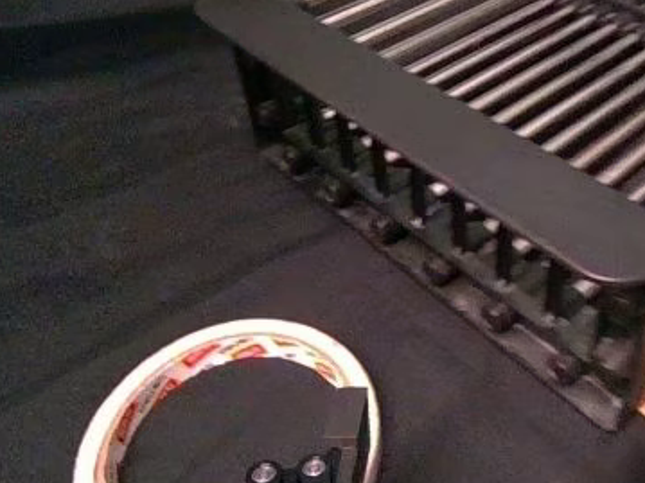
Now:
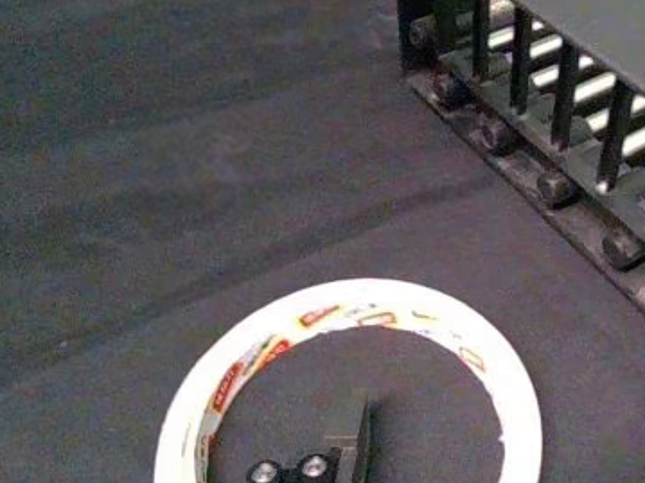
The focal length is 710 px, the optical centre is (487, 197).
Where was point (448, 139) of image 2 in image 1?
[299, 198]
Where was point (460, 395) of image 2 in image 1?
[318, 399]
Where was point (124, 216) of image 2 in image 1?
[23, 300]
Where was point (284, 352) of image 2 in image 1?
[174, 389]
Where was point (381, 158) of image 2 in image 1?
[244, 222]
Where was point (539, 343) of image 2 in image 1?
[379, 350]
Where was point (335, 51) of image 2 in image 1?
[197, 134]
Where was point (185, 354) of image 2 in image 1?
[90, 404]
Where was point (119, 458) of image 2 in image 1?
out of view
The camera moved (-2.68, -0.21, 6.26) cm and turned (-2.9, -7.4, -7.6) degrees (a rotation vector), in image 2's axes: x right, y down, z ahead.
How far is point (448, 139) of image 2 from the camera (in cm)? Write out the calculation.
Same point in image 1: (299, 198)
Lens distortion: small
With the camera's turn undone = (299, 198) rotated by (2.9, 7.4, 7.6) degrees = (398, 144)
Parallax in x = 398 - 448 = -50 px
Pixels from centre = 398 - 487 = -89 px
Depth = (focal length * move right - pixels from centre * move ahead) / parallax = (710 * (-2.68) - (-89) * 6.26) / (-50) = (-1902.8 - (-557.14)) / (-50) = -1345.66 / (-50) = 26.9 cm
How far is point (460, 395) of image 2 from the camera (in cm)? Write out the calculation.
Same point in image 1: (318, 399)
Lens distortion: small
With the camera's turn undone = (318, 399) rotated by (2.9, 7.4, 7.6) degrees = (392, 339)
Parallax in x = 392 - 460 = -68 px
Pixels from centre = 392 - 487 = -95 px
Depth = (focal length * move right - pixels from centre * move ahead) / parallax = (710 * (-2.68) - (-95) * 6.26) / (-68) = (-1902.8 - (-594.7)) / (-68) = -1308.1 / (-68) = 19.2 cm
